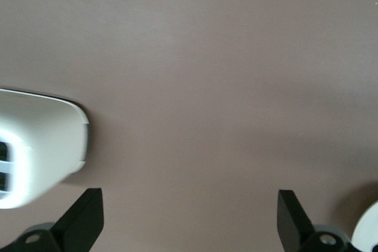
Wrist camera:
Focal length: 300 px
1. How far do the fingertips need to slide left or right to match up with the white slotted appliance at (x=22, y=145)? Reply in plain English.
About 22.8cm to the left, I think.
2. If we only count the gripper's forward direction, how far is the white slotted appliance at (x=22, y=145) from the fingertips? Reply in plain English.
21.0cm more.
